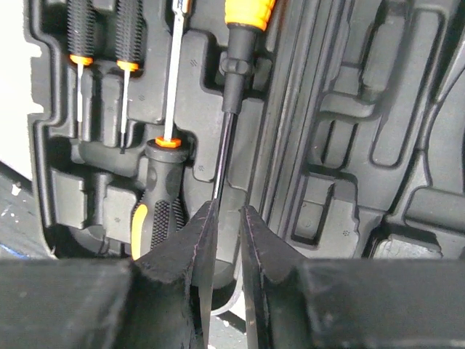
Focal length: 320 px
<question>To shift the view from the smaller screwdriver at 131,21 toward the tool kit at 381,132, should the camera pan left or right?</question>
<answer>Right.</answer>
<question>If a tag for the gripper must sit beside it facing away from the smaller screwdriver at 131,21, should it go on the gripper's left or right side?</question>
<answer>Right.</answer>
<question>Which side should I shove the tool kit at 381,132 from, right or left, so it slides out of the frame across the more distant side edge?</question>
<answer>Right.</answer>
